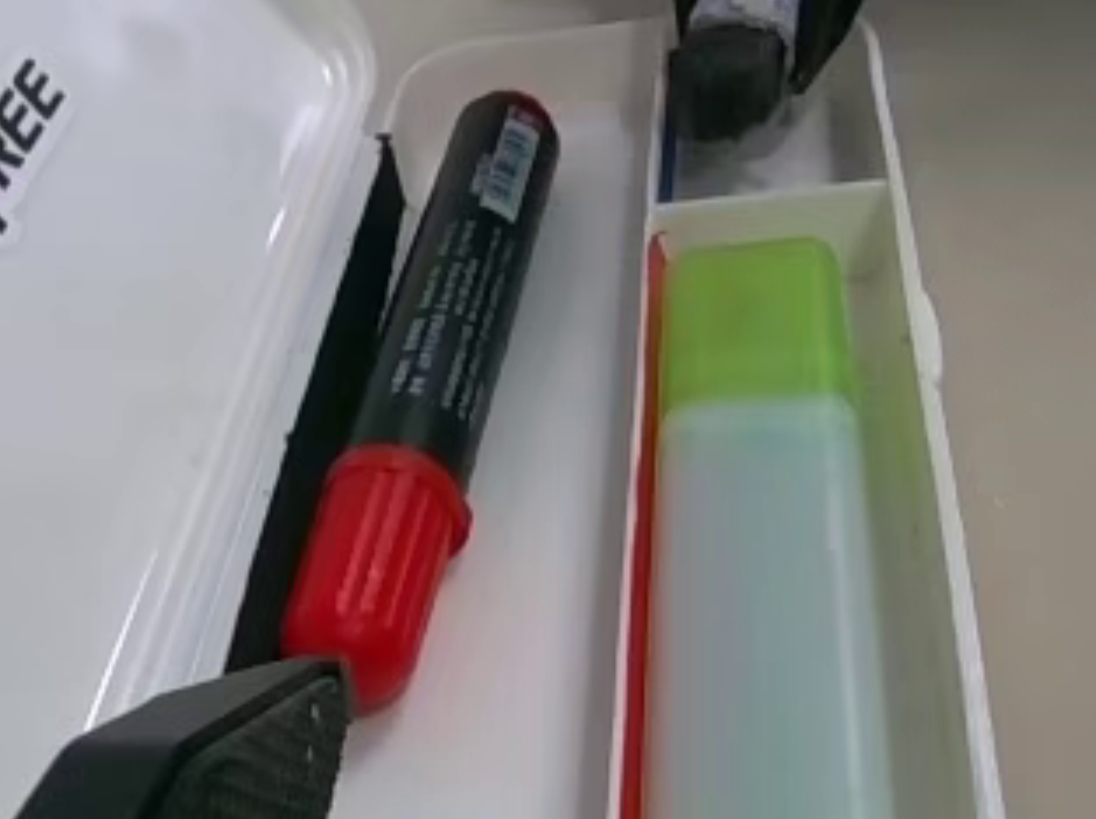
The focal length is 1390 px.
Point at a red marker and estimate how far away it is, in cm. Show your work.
Position in the image: (390, 533)
Edge pixels: (371, 376), (486, 418)
Span in the image = sqrt((486 - 371)**2 + (418 - 376)**2) = 122 px
Actual span ~ 1.6 cm
Distance from the camera = focal length * actual span / span in the image = 1390 * 1.6 / 122 = 18.2 cm
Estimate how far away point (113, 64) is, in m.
0.199
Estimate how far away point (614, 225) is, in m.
0.231
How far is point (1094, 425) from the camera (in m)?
0.195
